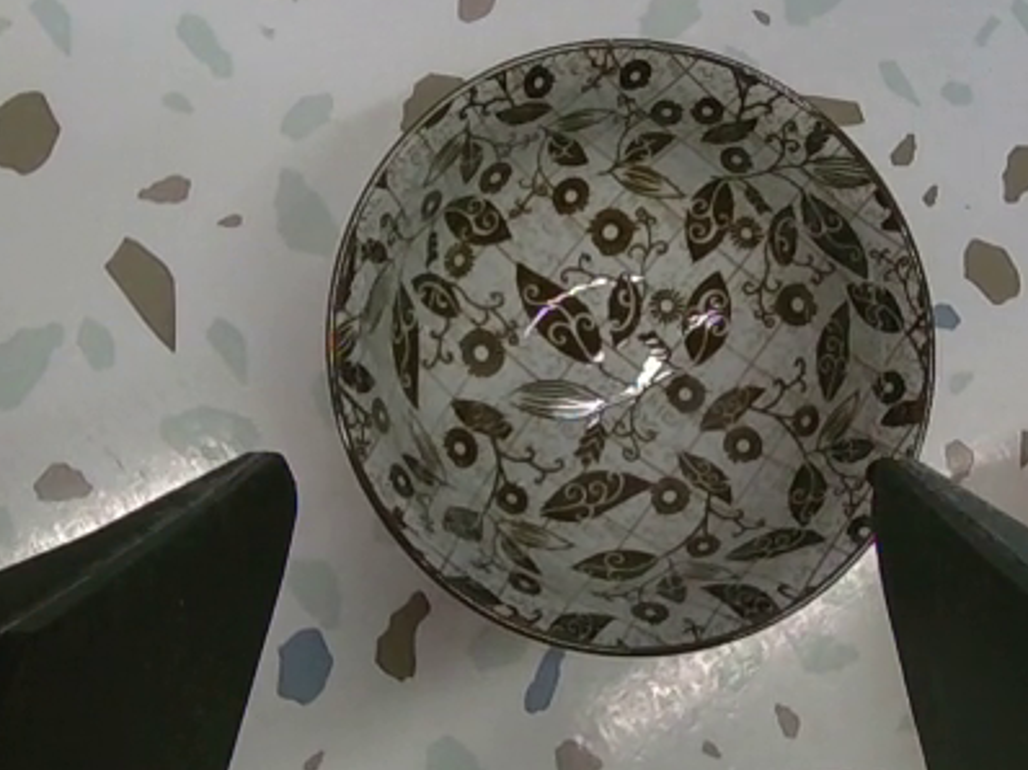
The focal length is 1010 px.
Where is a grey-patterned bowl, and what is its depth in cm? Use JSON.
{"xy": [634, 337], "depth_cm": 23.9}
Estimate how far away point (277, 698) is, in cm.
22.0
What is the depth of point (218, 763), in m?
0.12
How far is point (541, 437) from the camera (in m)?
0.23
